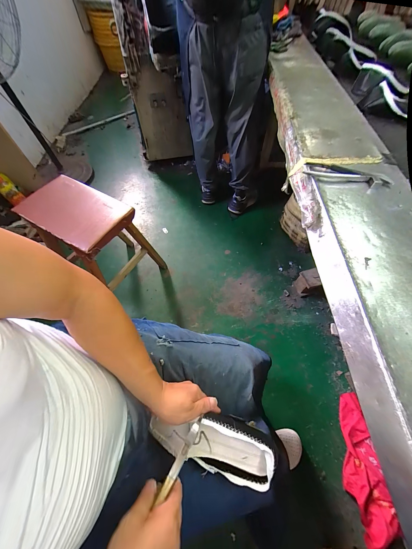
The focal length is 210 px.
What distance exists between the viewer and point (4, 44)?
3.329 ft

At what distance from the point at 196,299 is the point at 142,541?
870 mm

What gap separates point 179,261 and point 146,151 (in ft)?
3.53

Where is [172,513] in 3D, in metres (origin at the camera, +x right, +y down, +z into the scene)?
(-0.043, 0.305, 0.262)

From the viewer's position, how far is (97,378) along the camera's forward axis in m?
0.32

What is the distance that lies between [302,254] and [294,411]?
0.81 m

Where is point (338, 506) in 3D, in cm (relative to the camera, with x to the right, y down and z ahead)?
(45.3, 79.3, 70.3)

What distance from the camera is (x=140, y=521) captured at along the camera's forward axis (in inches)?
9.90

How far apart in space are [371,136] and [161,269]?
0.99 metres

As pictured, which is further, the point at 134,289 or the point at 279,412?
the point at 134,289

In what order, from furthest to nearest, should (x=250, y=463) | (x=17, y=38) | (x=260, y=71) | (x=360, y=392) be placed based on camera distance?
(x=17, y=38), (x=260, y=71), (x=250, y=463), (x=360, y=392)

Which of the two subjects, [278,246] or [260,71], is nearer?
[260,71]

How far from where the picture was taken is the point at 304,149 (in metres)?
0.57

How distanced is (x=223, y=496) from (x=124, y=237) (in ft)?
3.76

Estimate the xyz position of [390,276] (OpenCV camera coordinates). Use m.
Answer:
(0.321, 0.003, 0.358)

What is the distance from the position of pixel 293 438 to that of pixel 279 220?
1.15m

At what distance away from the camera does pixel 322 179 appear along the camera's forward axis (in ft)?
1.67

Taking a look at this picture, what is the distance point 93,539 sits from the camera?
29.2 centimetres

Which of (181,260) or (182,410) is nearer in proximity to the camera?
(182,410)

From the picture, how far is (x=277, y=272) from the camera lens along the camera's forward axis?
1.18m

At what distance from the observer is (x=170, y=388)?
37.6 cm

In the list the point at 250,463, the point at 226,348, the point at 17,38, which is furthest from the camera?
the point at 17,38

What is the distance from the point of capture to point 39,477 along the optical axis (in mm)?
195
